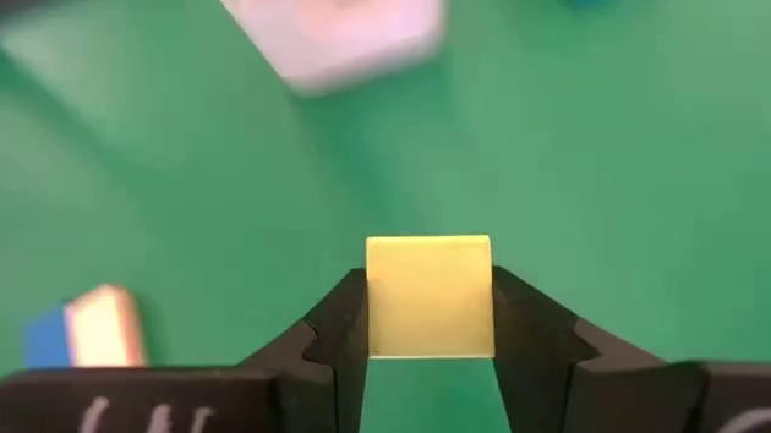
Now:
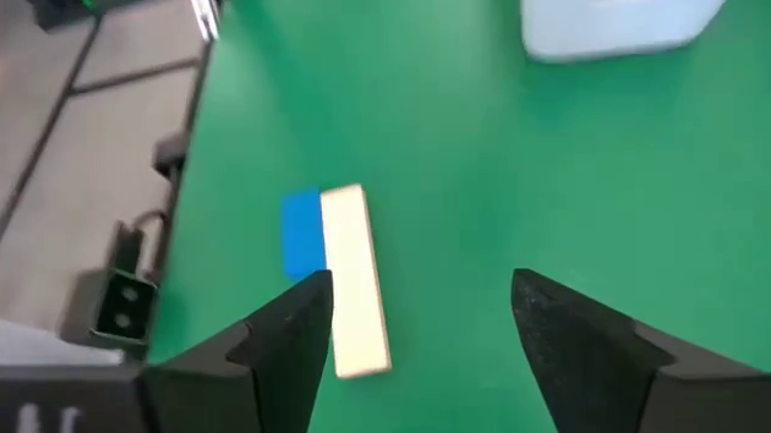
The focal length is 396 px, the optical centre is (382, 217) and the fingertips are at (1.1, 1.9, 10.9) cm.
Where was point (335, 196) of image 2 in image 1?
[90, 307]
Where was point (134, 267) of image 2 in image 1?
out of view
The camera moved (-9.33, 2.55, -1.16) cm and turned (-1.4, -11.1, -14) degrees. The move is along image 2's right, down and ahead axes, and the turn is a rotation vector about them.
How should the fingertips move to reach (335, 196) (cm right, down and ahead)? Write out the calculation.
In image 1: (90, 307)
Lens distortion: small
With the camera's turn undone = (90, 307) rotated by (1.4, 11.1, 14) degrees = (185, 231)
Parallax in x = 185 - 335 = -150 px
Pixels from centre = 185 - 382 = -197 px
Depth = (focal length · move right - pixels from centre · move ahead) / parallax = (396 · (-9.33) - (-197) · (-1.16)) / (-150) = (-3694.68 - 228.52) / (-150) = -3923.2 / (-150) = 26.2 cm
Right of the camera = (x - centre x) · depth / focal length = (335 - 382) · 26.2 / 396 = -3.1 cm
Down from the camera = (y - centre y) · depth / focal length = (196 - 217) · 26.2 / 396 = -1.4 cm
From the fingertips = (right, down, depth) - fingertips = (-3.1, -1.4, 26.2) - (1.1, 1.9, 10.9) = (-4.2, -3.3, 15.3) cm
Between the fingers? no
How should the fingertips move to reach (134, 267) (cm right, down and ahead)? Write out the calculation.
In image 1: out of view, so can't triangulate
Estimated depth ≈ 27.4 cm
Right of the camera ≈ -17.4 cm
Down from the camera ≈ 3.5 cm
From the fingertips = (right, down, depth) - fingertips = (-17.4, 3.5, 27.4) - (1.1, 1.9, 10.9) = (-18.5, 1.6, 16.5) cm
Between the fingers? no
